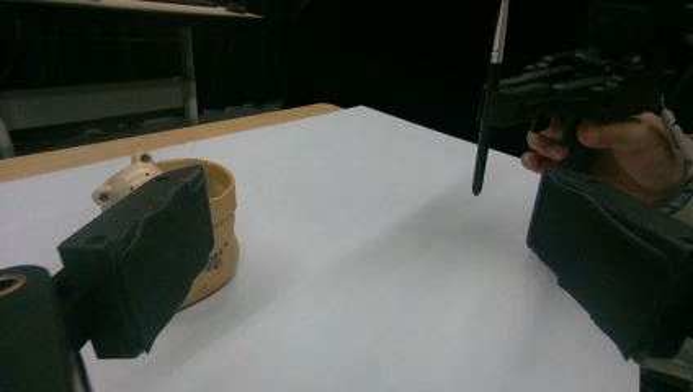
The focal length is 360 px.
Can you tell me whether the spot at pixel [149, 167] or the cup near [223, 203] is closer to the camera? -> The spot at pixel [149, 167].
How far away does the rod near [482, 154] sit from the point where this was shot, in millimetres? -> 259 millimetres.
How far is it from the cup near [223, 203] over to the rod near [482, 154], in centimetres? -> 18.4 centimetres.
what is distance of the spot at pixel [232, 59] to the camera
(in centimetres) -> 240.1 centimetres.
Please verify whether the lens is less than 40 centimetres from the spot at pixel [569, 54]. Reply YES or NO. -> YES.
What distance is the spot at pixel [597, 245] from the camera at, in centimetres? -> 7.4 centimetres.
